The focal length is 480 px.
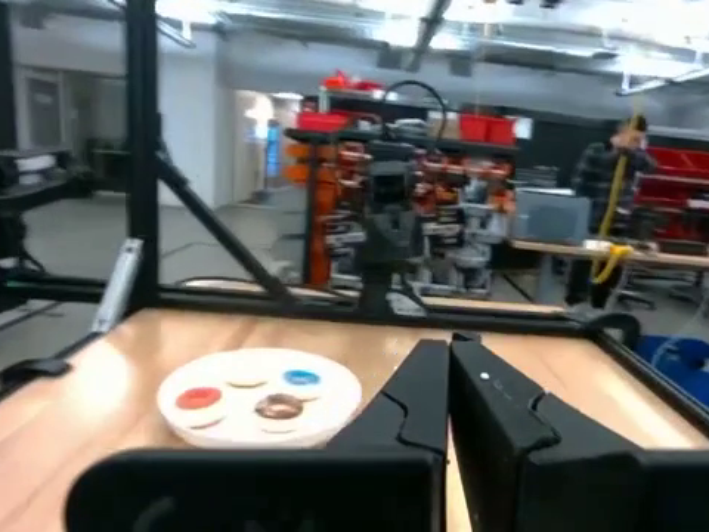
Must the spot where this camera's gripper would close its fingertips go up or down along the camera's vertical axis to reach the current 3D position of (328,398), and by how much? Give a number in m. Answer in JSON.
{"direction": "down", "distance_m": 0.114}

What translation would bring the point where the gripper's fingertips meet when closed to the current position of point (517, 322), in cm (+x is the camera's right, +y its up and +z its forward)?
(24.6, -7.3, 64.9)

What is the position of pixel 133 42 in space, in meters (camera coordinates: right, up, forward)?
(-0.295, 0.302, 0.672)

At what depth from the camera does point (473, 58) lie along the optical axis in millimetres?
4196

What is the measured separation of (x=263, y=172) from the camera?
471.6 centimetres

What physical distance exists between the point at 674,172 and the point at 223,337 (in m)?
3.965

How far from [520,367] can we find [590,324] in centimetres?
19.8

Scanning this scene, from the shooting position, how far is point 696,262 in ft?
7.109

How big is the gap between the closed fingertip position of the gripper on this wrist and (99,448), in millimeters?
407

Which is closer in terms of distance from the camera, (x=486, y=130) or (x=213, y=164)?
(x=486, y=130)

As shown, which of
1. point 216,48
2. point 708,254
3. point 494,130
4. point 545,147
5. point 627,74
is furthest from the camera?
point 216,48

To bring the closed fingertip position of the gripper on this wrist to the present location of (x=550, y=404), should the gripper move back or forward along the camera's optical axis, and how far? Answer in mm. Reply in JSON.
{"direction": "back", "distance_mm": 42}

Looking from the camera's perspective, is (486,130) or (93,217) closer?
(486,130)

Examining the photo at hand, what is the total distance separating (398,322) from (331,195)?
5.386 ft

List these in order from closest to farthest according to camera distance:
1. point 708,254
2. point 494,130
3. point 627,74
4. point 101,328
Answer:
point 101,328
point 494,130
point 708,254
point 627,74

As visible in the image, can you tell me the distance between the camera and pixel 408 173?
61.6cm

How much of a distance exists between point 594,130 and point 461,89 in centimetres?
123.8

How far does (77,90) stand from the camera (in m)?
4.279

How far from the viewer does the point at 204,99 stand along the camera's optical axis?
15.181ft

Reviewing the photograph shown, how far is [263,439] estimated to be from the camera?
421 mm

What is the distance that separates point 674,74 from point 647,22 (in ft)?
1.810

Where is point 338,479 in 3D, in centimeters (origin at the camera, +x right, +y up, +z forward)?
(-0.1, -1.5, 3.4)

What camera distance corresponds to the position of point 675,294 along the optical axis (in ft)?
11.817

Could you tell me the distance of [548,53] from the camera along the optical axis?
4104 mm

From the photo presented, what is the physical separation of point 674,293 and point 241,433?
164.12 inches

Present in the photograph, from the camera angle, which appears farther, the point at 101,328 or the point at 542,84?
the point at 542,84

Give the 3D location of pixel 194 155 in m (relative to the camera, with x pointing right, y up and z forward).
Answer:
(-1.503, 1.045, 4.700)
